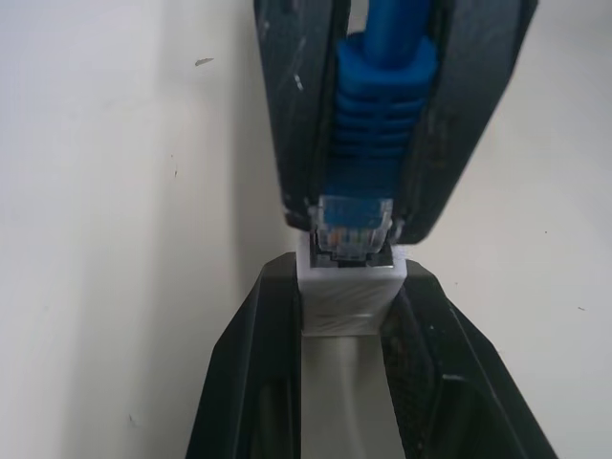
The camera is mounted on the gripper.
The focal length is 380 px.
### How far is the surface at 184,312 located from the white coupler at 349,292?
around 4.7 centimeters

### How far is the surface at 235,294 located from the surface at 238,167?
around 4.1 centimeters

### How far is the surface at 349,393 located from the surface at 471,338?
around 3.7 centimeters

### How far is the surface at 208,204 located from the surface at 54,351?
around 5.5 centimeters

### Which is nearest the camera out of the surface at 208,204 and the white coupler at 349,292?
the white coupler at 349,292

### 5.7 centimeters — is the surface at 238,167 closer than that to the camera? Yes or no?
no

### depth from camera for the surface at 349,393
around 8.9 centimeters

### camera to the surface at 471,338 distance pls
around 6.4 centimeters

